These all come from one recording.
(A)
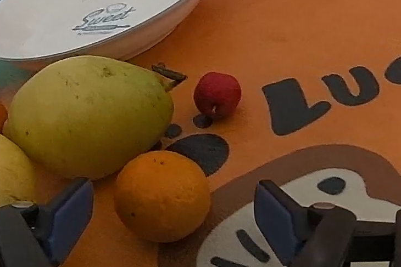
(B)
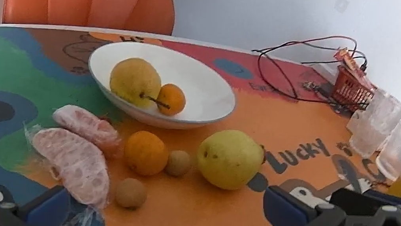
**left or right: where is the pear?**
left

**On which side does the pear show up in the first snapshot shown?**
left

